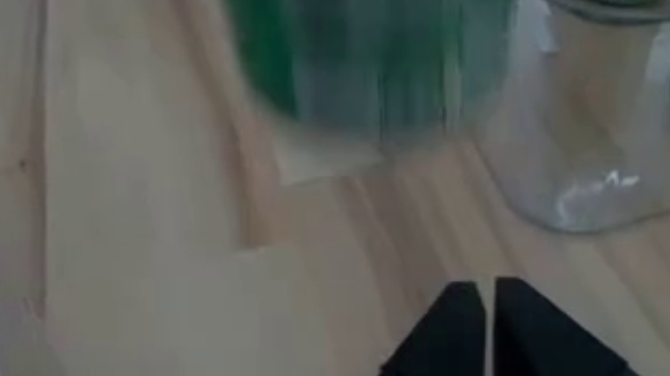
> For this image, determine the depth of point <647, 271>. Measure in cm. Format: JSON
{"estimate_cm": 24.0}
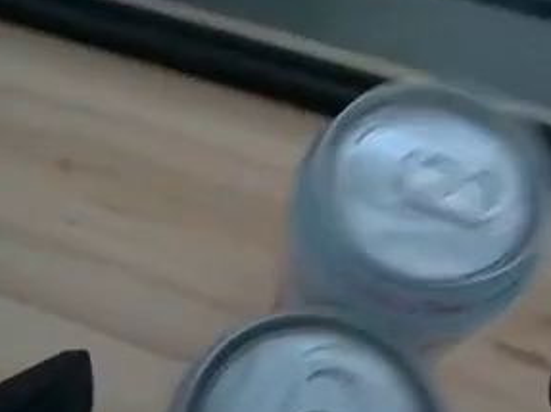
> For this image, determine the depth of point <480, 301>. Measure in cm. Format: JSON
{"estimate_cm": 14.4}
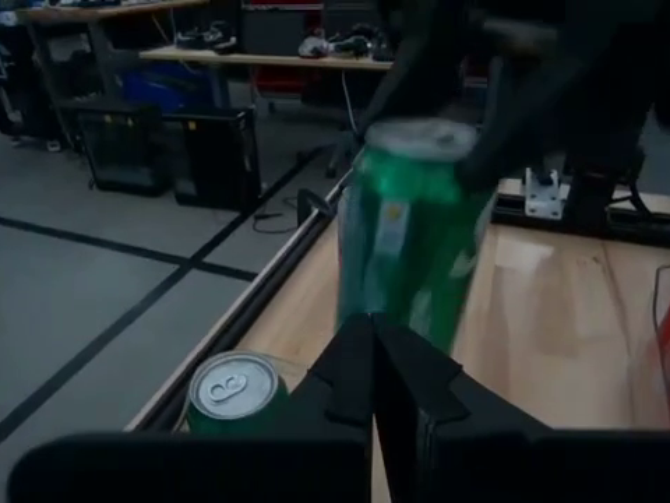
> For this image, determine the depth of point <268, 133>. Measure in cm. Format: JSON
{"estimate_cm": 379.5}
